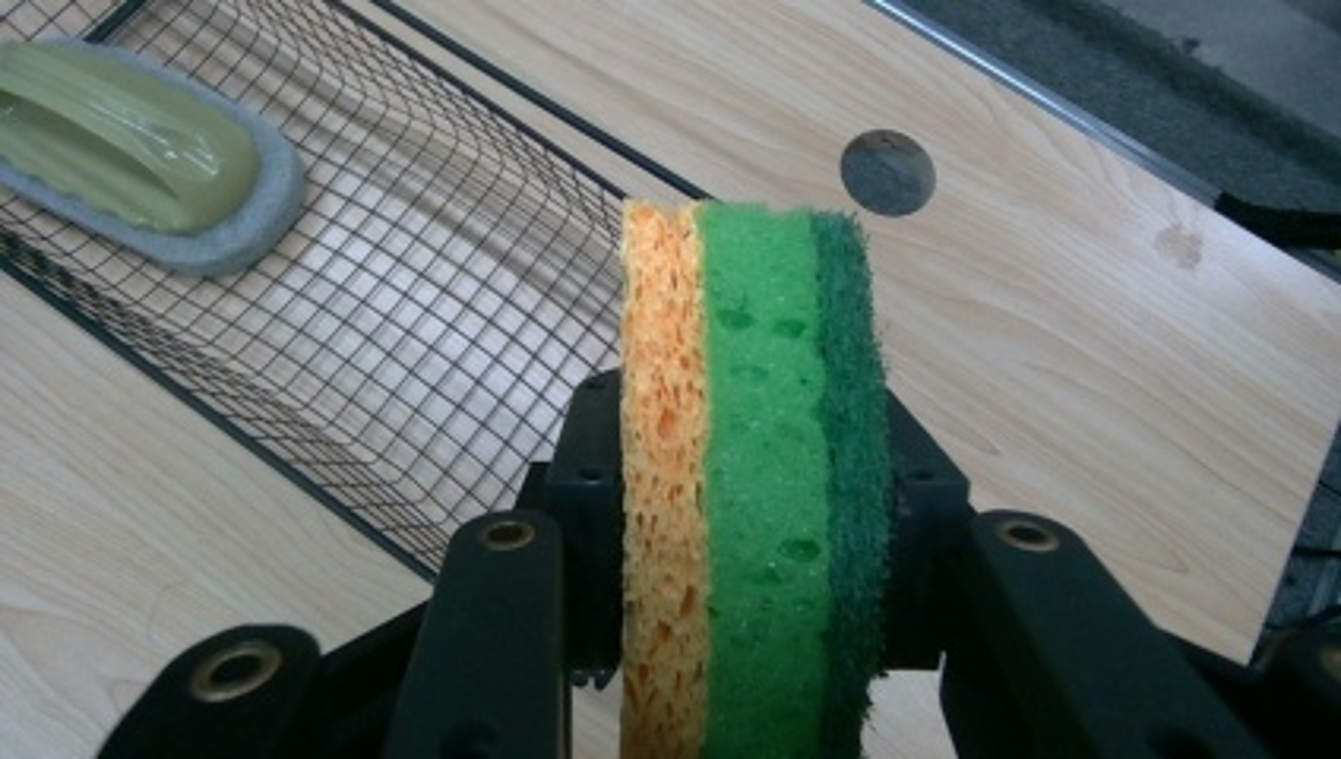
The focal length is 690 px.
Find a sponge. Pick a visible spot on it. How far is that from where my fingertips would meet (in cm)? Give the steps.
Where the fingertips would meet: pixel (723, 419), depth ≈ 11.2 cm
Sponge: pixel (757, 523), depth ≈ 7.0 cm
Forward = object depth − fingertip depth = 7.0 − 11.2 = -4.2 cm
Right of the fingertips ≈ 0.0 cm
Down from the fingertips ≈ 0.8 cm
Total distance = √(forward² + right² + down²) = √((-4.2)² + 0.0² + 0.8²) = 4.3 cm
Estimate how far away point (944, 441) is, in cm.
31.6
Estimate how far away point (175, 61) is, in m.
0.334
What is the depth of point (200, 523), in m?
0.284
